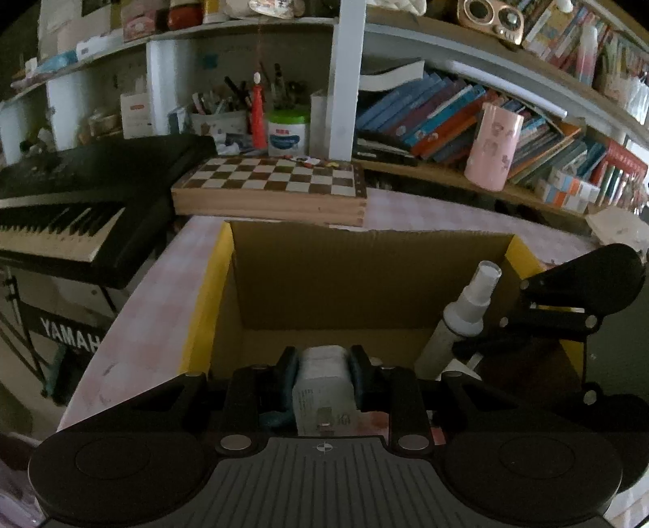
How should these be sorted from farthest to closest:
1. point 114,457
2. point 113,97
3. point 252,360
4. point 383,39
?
1. point 113,97
2. point 383,39
3. point 252,360
4. point 114,457

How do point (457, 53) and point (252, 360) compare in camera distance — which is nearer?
point (252, 360)

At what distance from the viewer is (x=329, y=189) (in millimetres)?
411

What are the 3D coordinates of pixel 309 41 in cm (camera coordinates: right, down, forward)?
(-4.1, -57.7, 56.7)

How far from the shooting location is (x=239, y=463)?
0.170 feet

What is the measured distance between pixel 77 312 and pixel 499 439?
4.622 feet

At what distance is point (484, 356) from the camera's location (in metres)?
0.178

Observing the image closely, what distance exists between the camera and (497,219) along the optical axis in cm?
50.7

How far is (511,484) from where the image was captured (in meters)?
0.040

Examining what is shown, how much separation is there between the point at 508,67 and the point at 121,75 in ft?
3.497

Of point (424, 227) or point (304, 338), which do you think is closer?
point (304, 338)

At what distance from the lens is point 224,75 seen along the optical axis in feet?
2.104

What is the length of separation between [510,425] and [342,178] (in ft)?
1.408

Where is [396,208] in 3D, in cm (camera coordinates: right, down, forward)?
(11.7, -11.9, 48.6)

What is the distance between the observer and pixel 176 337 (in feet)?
0.860

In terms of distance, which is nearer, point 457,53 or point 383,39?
point 457,53

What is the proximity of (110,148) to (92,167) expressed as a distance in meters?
0.085

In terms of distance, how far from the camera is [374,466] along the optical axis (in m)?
0.052

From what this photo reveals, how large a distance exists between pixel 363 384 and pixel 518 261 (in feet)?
0.651

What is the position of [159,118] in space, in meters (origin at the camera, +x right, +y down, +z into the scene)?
(-0.382, -0.368, 0.546)

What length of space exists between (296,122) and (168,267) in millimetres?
388

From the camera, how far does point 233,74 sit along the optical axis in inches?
25.15

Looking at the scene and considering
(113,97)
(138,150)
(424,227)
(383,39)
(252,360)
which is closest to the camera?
(252,360)
